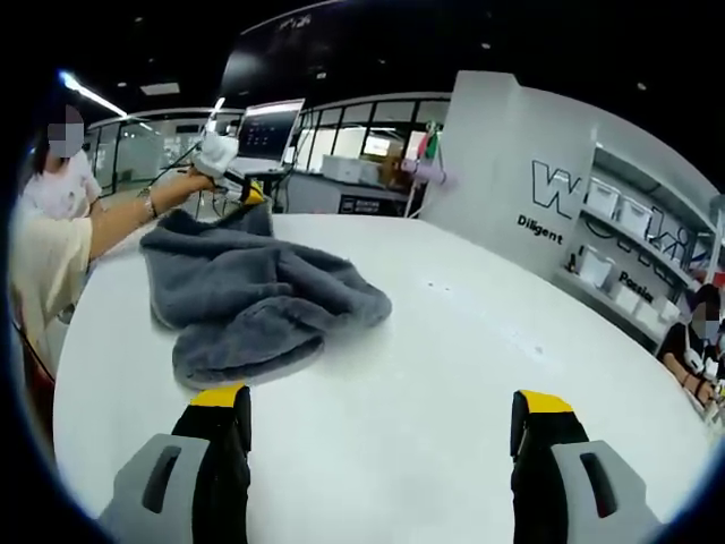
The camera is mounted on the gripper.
Seen from the camera, point (521, 108) lies at a depth of 174.4 cm.
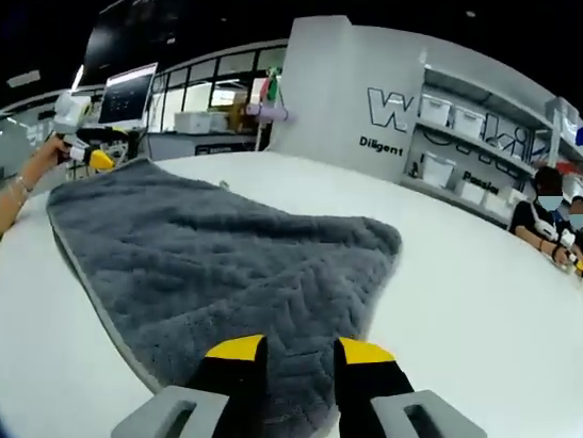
Seen from the camera, point (321, 133) lies at a depth of 264.6 cm.
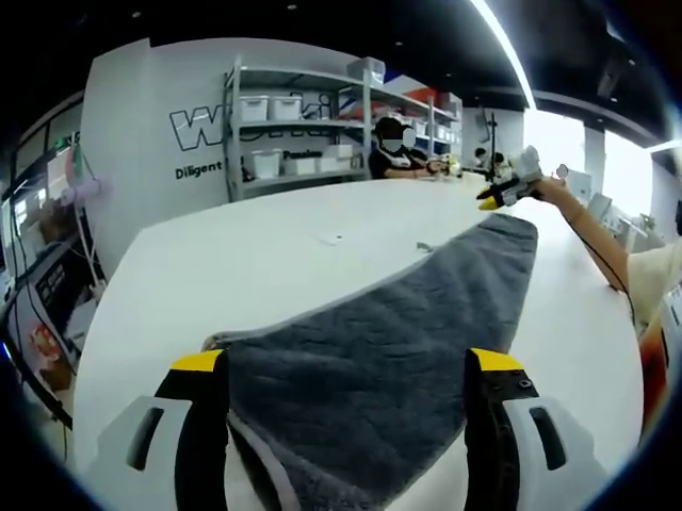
Seen from the camera, point (388, 63) lies at a depth of 286.4 cm.
